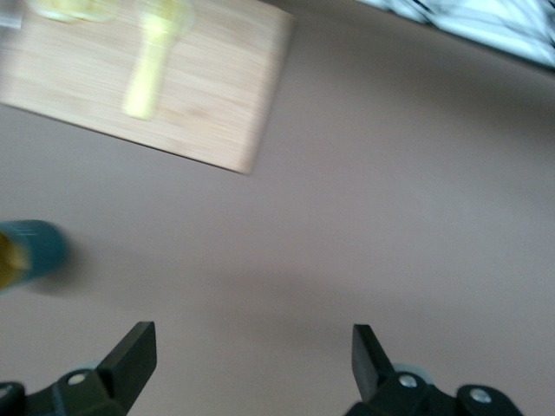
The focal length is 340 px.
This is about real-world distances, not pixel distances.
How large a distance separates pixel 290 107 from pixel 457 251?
35.0 cm

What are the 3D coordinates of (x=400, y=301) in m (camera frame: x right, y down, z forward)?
(0.190, 0.145, 0.527)

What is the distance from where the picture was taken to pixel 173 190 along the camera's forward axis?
0.480 metres

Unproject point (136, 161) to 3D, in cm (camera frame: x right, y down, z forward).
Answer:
(-20.3, -6.8, 47.3)

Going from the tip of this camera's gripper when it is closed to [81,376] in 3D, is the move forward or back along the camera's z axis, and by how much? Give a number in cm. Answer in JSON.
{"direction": "back", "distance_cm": 5.6}

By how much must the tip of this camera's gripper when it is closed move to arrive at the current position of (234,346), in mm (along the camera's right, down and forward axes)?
(-56, 144, 333)

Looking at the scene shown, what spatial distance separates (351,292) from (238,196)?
228 millimetres

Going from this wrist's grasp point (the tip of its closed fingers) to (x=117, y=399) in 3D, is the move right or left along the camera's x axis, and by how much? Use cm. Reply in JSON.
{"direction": "left", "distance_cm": 4.6}

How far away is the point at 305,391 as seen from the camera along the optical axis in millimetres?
512

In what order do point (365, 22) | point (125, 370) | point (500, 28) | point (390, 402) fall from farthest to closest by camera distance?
point (365, 22) > point (500, 28) > point (125, 370) > point (390, 402)

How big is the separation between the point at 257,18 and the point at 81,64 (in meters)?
0.248

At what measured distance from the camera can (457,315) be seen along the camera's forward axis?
21.25 inches

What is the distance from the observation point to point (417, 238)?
0.528 metres

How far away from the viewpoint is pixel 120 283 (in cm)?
47.5

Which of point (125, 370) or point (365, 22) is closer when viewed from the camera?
point (125, 370)

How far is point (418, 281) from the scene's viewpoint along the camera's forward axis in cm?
53.0

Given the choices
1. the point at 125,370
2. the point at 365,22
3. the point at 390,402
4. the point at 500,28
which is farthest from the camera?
the point at 365,22

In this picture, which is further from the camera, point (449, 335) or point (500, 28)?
point (449, 335)

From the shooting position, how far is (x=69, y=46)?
17.59 inches

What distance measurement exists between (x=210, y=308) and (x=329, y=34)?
446 millimetres

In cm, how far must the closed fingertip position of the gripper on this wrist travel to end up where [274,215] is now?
33.9

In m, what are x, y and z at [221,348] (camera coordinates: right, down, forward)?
(-0.086, 0.207, 0.495)

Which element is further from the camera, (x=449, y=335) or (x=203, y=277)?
(x=449, y=335)

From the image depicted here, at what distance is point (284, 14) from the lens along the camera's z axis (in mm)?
485

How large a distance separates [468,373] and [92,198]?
64.4 centimetres

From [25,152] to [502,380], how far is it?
31.92 inches

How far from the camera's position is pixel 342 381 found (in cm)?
51.9
